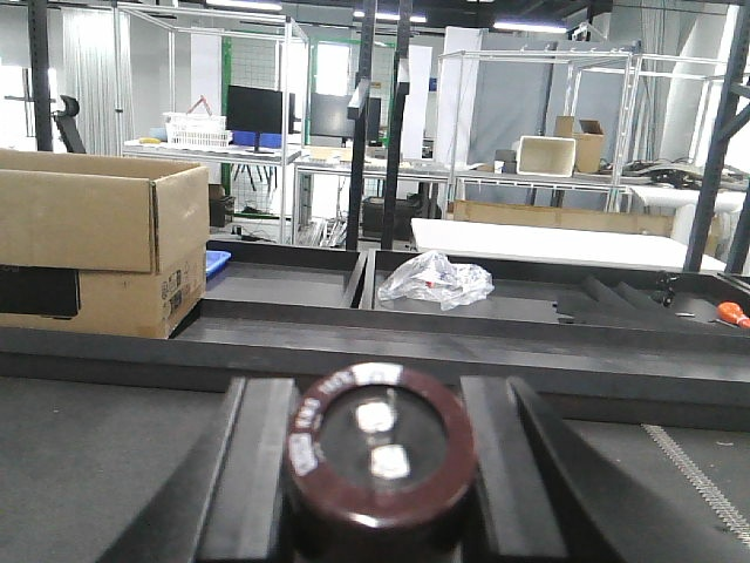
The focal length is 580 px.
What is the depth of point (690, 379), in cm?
81.0
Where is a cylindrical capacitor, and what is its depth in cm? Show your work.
Position in the image: (381, 458)
Endpoints: (286, 463), (476, 463)
Apparent span = 476 - 286 = 190 px
True span ≈ 2.7 cm
Distance = focal length × true span / apparent span = 580 × 2.7 / 190 = 8.2 cm
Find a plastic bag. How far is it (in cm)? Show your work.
Position in the image: (428, 278)
Endpoints: (393, 273), (493, 289)
Apparent span = √((493 - 393)² + (289 - 273)²) = 101 px
True span ≈ 28.7 cm
Distance = focal length × true span / apparent span = 580 × 28.7 / 101 = 164.8 cm
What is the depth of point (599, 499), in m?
0.07
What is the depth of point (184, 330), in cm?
103.6
